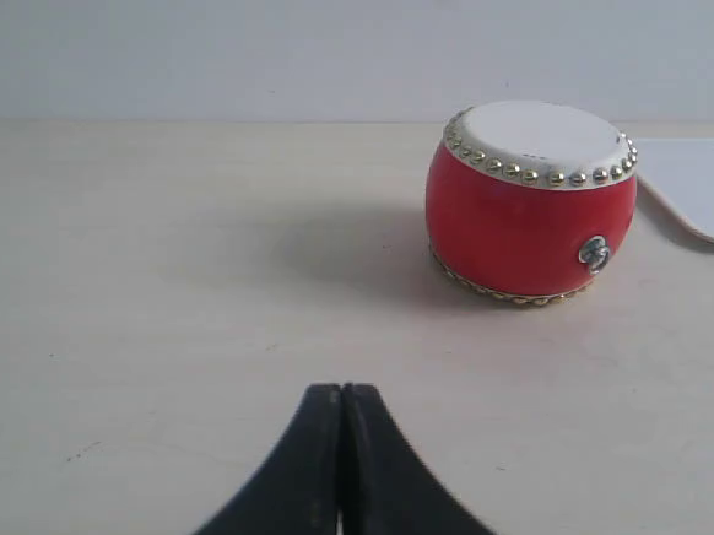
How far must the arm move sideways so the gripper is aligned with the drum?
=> Right by 11 centimetres
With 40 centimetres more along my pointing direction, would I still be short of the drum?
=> No
